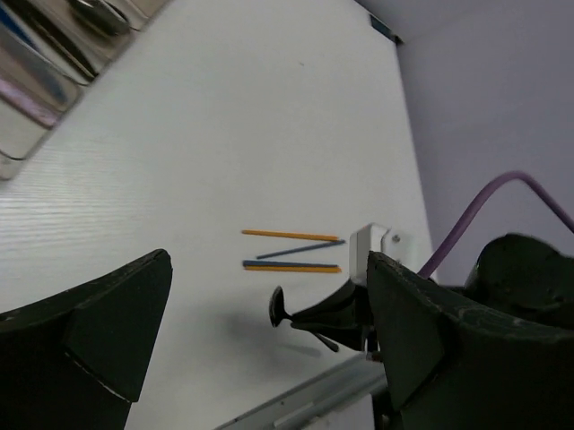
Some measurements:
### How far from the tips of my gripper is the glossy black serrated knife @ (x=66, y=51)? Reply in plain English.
Straight-line range from the fingertips to the glossy black serrated knife @ (x=66, y=51): 30.9 cm.

